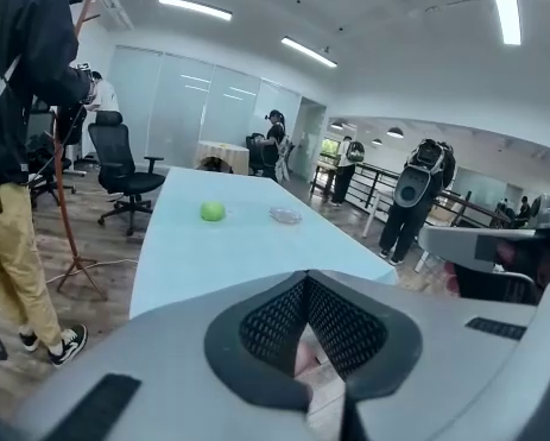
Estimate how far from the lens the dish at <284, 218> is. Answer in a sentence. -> The depth is 0.84 m.
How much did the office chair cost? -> The photo can't show what the chair cost, so I can't tell.
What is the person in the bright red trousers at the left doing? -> The trousers of the person at the left are tan, not bright red, and that person is standing beside the table.
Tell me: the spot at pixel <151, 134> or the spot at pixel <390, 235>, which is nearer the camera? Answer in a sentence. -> That would be the spot at pixel <390, 235>.
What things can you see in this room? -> There is a pale table with a round green item and a clear dish on it, a black office chair, a brown stand, several people, a railing, ceiling lights and part of a gripper.
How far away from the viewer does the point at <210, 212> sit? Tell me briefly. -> 0.68 m from the camera.
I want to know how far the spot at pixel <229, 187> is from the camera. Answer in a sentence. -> It's roughly 1.08 m from the lens.
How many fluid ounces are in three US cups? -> Three US cups equal 24 US fluid ounces.
